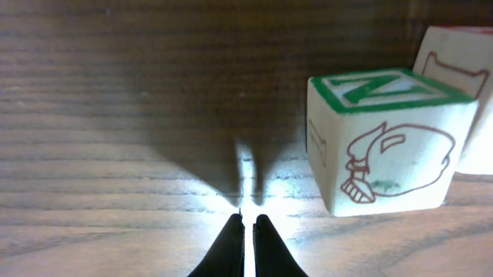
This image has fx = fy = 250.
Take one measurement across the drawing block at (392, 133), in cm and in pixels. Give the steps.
Actual span ≈ 3.9 cm
Edges: (387, 70), (399, 210)
Span in the image = √((399 − 387)² + (210 − 70)²) = 141 px
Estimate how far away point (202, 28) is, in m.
0.07
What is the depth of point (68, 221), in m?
0.11
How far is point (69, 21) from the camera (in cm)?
6.9
